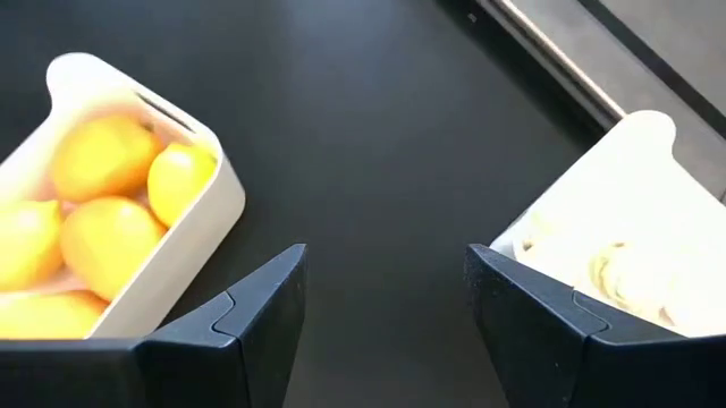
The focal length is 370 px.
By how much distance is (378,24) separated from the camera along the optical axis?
1.116 ft

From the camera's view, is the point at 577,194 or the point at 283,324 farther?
the point at 577,194

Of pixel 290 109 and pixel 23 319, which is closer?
pixel 23 319

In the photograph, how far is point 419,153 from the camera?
30.5cm

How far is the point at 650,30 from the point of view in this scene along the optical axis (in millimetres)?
1347

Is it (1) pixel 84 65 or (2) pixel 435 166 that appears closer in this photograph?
(1) pixel 84 65

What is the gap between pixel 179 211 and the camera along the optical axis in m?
0.242

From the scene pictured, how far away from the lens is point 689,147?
1.219m

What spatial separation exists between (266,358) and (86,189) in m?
0.248

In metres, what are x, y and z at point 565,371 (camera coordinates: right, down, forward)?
(0.037, 0.030, 0.066)

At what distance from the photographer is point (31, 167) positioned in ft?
0.821

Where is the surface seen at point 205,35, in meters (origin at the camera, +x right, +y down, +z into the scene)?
(-0.143, -0.155, 0.336)

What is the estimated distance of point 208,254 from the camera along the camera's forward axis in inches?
10.70

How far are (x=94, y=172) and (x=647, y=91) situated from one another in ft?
5.277

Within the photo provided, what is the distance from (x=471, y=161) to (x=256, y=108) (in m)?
0.187

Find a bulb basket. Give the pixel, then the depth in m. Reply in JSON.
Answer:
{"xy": [635, 215], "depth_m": 0.252}

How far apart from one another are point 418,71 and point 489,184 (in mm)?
118

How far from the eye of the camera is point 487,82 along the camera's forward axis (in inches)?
12.74
